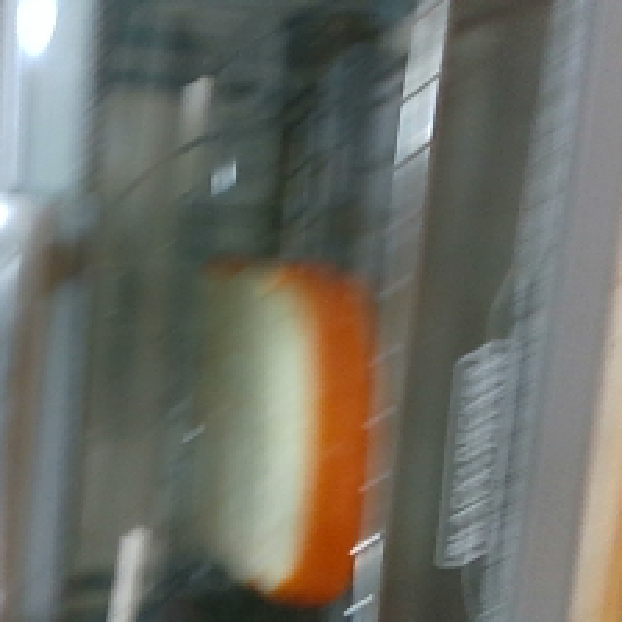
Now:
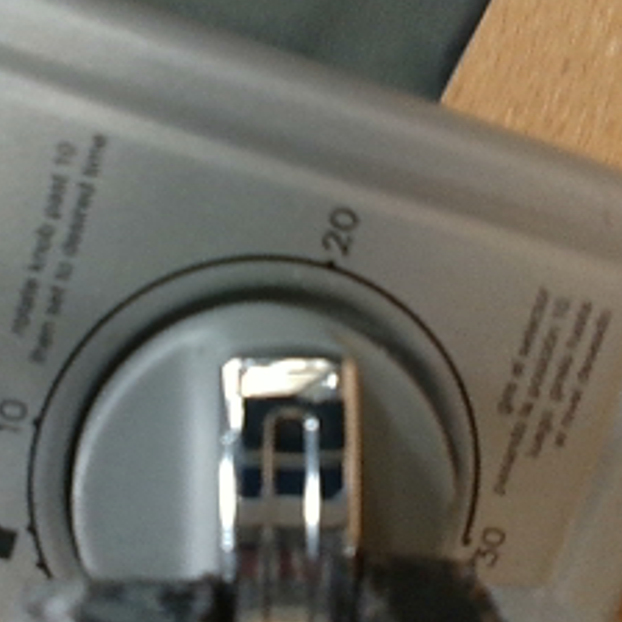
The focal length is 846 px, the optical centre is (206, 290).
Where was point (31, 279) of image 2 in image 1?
out of view
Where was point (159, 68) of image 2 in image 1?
out of view
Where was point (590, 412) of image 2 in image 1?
out of view
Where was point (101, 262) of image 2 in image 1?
out of view
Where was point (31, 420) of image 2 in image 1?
out of view
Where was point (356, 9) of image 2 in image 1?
out of view
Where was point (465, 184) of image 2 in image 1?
out of view
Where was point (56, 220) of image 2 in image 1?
out of view
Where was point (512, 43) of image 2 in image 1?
out of view
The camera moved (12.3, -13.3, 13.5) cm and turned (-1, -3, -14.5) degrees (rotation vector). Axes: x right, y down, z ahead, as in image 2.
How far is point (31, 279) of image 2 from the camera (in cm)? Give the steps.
Same point in image 1: out of view, so can't triangulate
Depth: about 7.6 cm
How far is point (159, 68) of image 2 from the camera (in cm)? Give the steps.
Same point in image 1: out of view, so can't triangulate
Depth: about 7.5 cm
